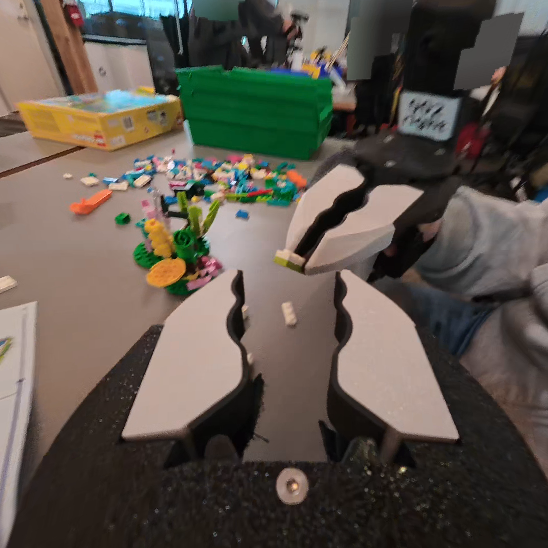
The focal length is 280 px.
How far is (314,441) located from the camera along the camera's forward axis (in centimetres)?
16.3

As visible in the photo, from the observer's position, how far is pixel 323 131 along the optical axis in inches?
24.14

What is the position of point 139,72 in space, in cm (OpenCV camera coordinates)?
(-175.6, -263.9, 399.8)

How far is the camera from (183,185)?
1.492 ft

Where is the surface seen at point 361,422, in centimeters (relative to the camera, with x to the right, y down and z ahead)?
(2.2, 3.7, 6.4)

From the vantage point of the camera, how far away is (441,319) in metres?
0.391

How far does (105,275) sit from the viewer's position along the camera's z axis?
0.931 feet

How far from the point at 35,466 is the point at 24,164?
53.7cm

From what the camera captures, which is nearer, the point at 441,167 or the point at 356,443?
the point at 356,443

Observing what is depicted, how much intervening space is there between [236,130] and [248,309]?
48.7 cm

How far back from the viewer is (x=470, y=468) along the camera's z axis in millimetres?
51

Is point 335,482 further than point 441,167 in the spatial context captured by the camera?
No

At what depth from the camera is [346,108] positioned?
1658 millimetres

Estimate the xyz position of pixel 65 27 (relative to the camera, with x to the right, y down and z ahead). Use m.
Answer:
(-1.905, -2.256, 2.864)

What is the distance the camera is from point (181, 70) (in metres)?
0.573

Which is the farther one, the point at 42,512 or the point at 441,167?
the point at 441,167

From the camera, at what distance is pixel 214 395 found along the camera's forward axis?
0.068 metres

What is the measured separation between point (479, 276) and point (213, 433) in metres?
0.319

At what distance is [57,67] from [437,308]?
578.4 centimetres

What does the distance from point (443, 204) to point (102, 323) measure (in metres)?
0.265
